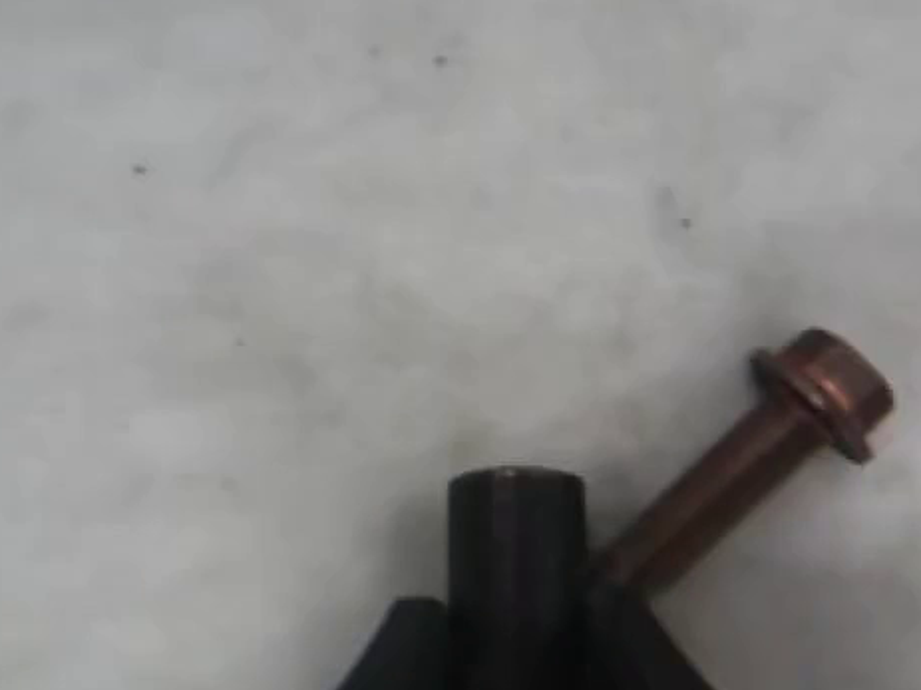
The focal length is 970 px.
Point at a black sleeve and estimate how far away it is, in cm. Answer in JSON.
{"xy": [516, 549], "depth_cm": 11.5}
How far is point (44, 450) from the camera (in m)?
0.130
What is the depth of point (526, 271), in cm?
13.4
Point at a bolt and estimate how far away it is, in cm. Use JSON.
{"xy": [735, 486], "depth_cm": 12.9}
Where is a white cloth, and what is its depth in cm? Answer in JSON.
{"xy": [176, 263], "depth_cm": 12.9}
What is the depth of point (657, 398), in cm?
13.9
